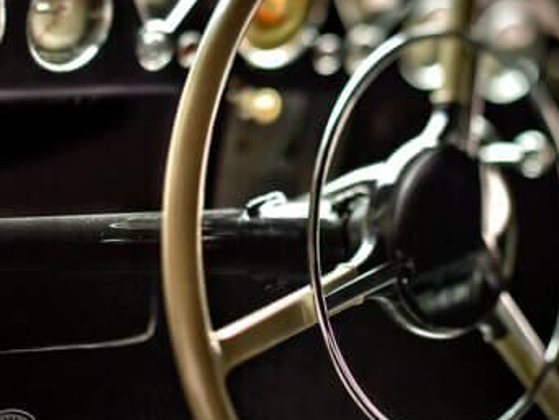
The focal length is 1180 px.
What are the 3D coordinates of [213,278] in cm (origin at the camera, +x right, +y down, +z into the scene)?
(-5, 5, 91)

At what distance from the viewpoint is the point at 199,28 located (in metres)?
1.13

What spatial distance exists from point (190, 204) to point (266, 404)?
1.08 feet

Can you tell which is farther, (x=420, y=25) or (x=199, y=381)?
(x=420, y=25)

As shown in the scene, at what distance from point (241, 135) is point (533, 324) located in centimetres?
45

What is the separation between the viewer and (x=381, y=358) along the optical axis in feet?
3.41

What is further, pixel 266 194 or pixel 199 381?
pixel 266 194

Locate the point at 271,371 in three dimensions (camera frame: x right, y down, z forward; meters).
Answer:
(-0.01, 0.14, 1.03)

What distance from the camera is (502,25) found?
59.2 inches

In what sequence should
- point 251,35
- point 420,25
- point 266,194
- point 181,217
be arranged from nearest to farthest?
point 181,217 → point 266,194 → point 251,35 → point 420,25

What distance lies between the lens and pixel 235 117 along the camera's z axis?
114 cm

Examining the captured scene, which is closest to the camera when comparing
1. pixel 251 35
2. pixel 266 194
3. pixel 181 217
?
pixel 181 217

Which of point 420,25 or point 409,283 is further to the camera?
point 420,25

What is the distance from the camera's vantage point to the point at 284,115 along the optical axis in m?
1.17

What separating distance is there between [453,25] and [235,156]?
24cm

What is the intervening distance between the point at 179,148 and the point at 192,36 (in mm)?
348

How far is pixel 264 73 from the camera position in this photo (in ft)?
3.89

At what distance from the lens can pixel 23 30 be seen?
1019 mm

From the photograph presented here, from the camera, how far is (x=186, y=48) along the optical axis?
1.12 m

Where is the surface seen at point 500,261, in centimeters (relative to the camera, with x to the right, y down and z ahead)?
(19, 4, 104)

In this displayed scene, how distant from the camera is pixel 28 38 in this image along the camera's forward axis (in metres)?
1.03

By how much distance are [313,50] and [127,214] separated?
0.35 m

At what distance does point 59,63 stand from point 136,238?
0.65 feet
